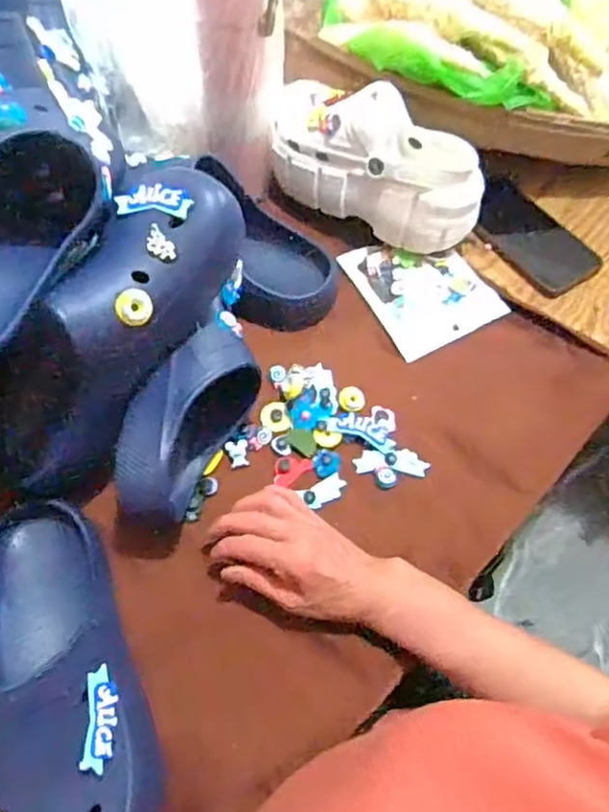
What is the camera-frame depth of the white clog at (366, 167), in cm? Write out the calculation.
Edges: (277, 111), (481, 208)
Physical span across the view ≈ 22.7 cm
Span in the image = √((481 − 277)² + (208 − 111)²) = 226 px
Focal length ≈ 650 px
Depth = focal length × physical span / span in the image = 650 × 22.7 / 226 = 65.3 cm
